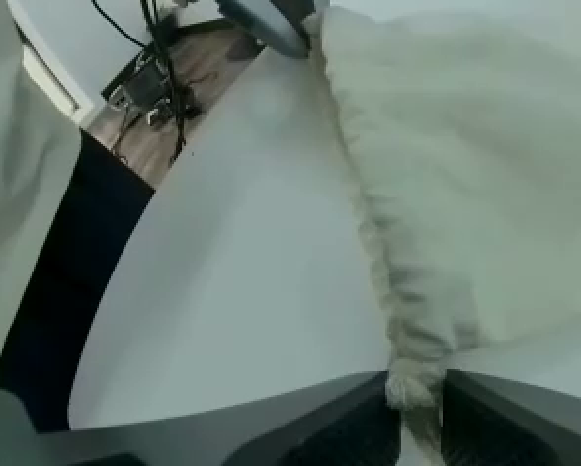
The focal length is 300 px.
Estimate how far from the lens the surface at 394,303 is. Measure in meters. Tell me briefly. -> From where the picture was taken, the surface at 394,303 is about 0.124 m away.
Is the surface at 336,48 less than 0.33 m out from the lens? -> yes
